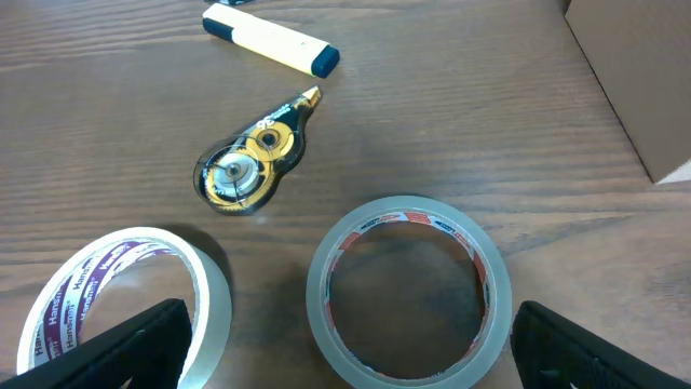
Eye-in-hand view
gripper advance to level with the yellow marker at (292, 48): 19.2 cm.
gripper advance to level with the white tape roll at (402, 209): 8.8 cm.
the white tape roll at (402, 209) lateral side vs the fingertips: Right.
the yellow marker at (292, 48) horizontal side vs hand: Left.
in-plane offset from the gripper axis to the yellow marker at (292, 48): Left 3.9 cm; up 5.7 cm.
